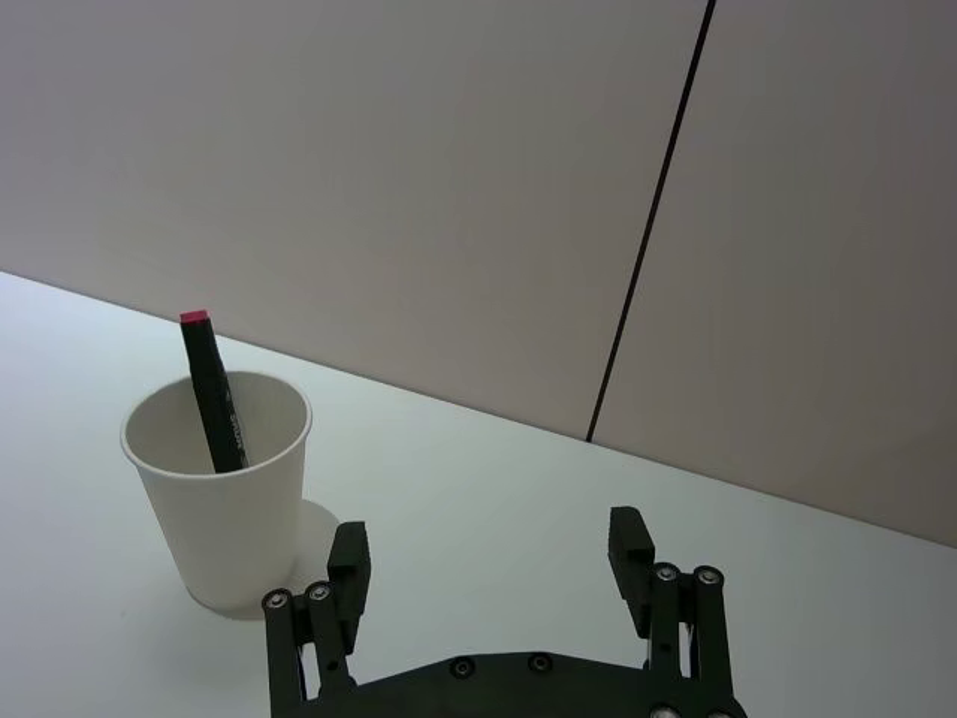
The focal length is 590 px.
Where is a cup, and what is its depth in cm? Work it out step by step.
Position in the image: (231, 524)
Edge pixels: (158, 518), (303, 452)
Size in pixels = √((303 - 158)² + (518 - 452)²) = 159 px
True size ≈ 7.5 cm
Depth = focal length · true size / size in pixels = 590 · 7.5 / 159 = 27.8 cm
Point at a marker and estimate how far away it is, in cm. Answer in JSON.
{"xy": [211, 385], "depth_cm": 31.3}
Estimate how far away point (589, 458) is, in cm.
48.6
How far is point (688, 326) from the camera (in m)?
0.42
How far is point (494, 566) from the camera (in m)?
0.38
